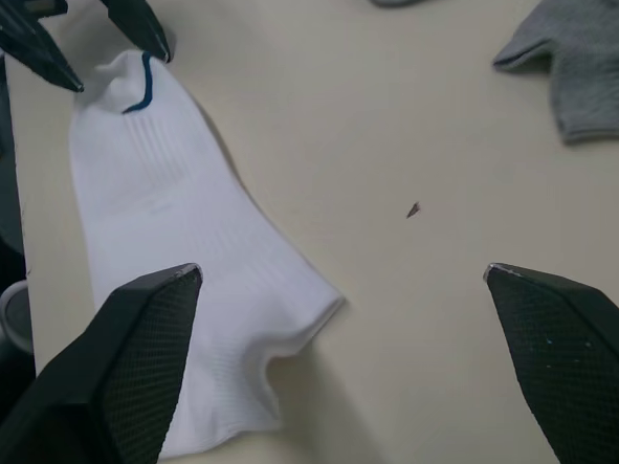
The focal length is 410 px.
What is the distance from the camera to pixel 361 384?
13.2 centimetres

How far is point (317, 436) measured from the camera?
128mm

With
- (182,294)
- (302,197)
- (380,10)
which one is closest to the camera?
(182,294)

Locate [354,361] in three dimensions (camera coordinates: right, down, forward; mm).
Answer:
(15, 43, 136)

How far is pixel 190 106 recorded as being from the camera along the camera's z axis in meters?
0.220

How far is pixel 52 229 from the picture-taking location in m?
0.204

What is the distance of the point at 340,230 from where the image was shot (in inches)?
6.39

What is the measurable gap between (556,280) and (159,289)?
79 millimetres

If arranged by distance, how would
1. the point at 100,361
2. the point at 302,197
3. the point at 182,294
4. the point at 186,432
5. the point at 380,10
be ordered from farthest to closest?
the point at 380,10 > the point at 302,197 > the point at 186,432 > the point at 182,294 > the point at 100,361

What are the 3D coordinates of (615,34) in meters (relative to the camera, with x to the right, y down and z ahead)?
(0.122, -0.079, 0.162)

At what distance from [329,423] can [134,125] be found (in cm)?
18.6

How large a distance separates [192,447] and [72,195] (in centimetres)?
14.8

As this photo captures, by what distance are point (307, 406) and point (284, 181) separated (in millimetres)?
93

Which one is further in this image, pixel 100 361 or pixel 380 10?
pixel 380 10

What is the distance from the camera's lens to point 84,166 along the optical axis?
0.223m

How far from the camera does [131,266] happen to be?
0.180 meters

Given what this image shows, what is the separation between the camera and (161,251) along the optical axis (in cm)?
17.9

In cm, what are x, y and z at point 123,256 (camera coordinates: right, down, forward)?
(-8.4, 1.1, 18.4)

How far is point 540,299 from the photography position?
0.079m

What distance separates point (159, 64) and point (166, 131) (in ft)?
0.166

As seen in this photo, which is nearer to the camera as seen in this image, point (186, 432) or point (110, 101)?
point (186, 432)

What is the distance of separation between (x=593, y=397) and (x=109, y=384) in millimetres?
74

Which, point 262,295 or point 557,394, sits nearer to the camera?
point 557,394
